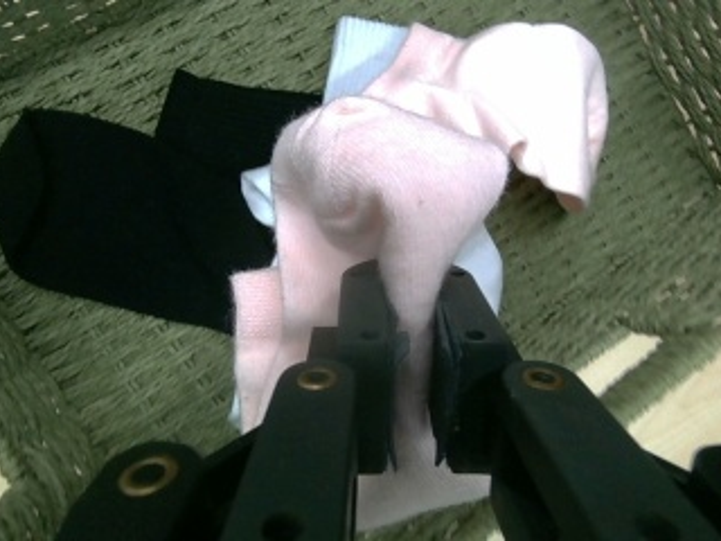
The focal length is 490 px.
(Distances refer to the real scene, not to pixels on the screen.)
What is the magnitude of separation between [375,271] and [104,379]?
18.0 centimetres

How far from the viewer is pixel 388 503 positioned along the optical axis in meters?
0.113

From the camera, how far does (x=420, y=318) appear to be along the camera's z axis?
0.095m

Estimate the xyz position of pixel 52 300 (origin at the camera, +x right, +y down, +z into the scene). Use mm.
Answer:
(-143, 14, 225)

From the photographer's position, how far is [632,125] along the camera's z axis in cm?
29.1

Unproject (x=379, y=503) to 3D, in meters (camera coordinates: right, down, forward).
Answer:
(0.004, 0.054, 0.113)

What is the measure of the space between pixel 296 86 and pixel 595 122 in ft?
0.523

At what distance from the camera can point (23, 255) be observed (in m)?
0.213

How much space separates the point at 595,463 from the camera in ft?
0.183

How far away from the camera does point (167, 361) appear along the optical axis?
23.4cm

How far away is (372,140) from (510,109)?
152 millimetres

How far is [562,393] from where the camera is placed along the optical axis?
0.226 ft

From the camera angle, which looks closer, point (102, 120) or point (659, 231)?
point (102, 120)

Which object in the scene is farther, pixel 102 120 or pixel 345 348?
pixel 102 120

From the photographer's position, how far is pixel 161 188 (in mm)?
222

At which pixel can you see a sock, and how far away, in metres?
(408,213), 0.091 metres

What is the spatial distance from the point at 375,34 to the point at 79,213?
0.541ft

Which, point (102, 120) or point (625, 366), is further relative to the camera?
point (625, 366)
